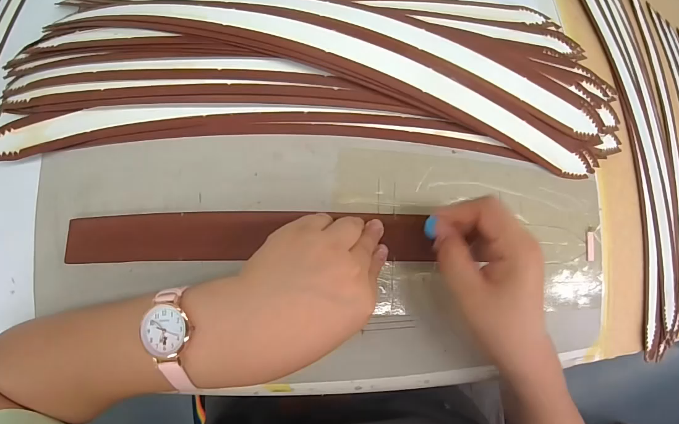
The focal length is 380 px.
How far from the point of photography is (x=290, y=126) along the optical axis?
0.972 ft

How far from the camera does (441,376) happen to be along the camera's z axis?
28.4 cm

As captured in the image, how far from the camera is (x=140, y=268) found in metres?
0.258

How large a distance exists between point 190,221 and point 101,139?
10.7 centimetres

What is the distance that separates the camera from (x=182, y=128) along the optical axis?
28.0 centimetres

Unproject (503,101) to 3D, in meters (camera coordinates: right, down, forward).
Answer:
(0.139, -0.099, 0.297)

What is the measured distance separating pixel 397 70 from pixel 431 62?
0.030m

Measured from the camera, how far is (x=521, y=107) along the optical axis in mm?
301

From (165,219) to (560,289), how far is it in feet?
1.173

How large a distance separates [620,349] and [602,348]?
35 millimetres

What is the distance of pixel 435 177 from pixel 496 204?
0.095 metres

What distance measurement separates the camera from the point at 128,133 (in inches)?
10.65

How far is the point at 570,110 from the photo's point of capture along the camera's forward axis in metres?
0.307

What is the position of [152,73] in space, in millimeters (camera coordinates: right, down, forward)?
(-141, -112, 256)

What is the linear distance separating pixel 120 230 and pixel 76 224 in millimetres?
42

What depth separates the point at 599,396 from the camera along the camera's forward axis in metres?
1.115

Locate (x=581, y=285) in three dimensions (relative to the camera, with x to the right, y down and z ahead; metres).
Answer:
(0.245, 0.065, 0.324)

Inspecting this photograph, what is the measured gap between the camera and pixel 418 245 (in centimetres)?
29.9
